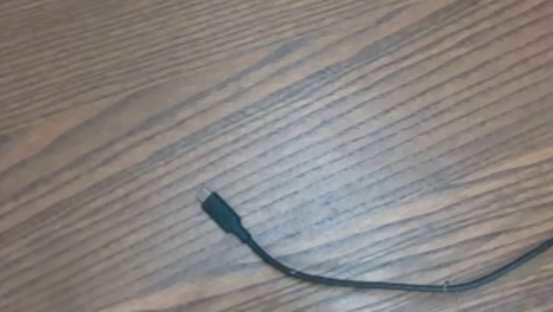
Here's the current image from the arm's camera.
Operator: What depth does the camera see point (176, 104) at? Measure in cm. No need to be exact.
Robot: 34 cm
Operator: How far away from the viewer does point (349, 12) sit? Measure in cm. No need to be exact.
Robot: 36 cm
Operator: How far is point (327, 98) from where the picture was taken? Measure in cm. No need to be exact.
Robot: 34 cm
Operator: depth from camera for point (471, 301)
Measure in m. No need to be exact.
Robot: 0.31 m
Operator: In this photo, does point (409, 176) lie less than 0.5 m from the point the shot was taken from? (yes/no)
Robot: yes
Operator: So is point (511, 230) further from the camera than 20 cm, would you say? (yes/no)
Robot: yes
